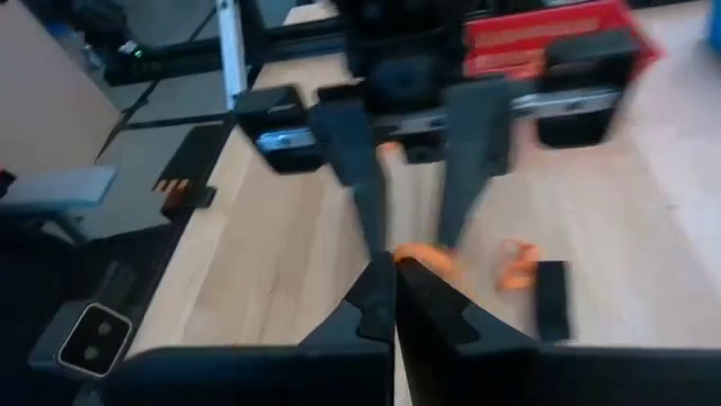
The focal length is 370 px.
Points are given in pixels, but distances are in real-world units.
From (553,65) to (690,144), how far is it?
0.258 metres

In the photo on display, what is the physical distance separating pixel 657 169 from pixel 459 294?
1.038 ft

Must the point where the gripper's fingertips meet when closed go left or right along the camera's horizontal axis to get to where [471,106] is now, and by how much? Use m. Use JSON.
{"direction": "right", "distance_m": 0.033}

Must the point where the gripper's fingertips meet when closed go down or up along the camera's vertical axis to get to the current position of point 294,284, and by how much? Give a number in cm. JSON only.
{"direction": "down", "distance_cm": 4.6}

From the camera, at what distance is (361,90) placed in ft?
0.566

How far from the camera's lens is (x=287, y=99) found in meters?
0.176

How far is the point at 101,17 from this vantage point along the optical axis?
0.514 m

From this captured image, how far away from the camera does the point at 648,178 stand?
293 mm

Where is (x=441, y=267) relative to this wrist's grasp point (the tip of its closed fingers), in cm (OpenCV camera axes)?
(1.9, 0.5, 2.7)

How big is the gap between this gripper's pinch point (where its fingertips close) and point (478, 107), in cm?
7.8

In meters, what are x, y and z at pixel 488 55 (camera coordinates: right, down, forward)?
(0.141, -0.167, 0.405)

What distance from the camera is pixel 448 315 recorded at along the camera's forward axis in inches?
2.67

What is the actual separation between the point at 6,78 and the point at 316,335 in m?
2.496

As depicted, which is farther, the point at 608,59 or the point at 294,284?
the point at 294,284

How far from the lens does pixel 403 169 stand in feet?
1.161

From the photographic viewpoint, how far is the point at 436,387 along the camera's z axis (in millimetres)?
66

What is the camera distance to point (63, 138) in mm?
1943

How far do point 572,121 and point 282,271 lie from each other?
9.27 inches

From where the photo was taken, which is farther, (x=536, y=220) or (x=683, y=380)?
(x=536, y=220)

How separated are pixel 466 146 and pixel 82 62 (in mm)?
2946

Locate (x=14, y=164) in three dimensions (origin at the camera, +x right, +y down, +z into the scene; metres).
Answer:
(-1.625, -0.191, 1.682)

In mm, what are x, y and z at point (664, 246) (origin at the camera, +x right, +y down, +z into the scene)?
(214, 29, 256)

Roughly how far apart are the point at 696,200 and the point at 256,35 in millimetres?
528

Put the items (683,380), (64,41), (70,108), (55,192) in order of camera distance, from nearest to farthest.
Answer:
(683,380) < (55,192) < (70,108) < (64,41)

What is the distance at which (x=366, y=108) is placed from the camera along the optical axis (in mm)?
169

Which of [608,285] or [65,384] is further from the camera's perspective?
[65,384]

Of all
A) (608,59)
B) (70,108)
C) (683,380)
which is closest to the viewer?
(683,380)
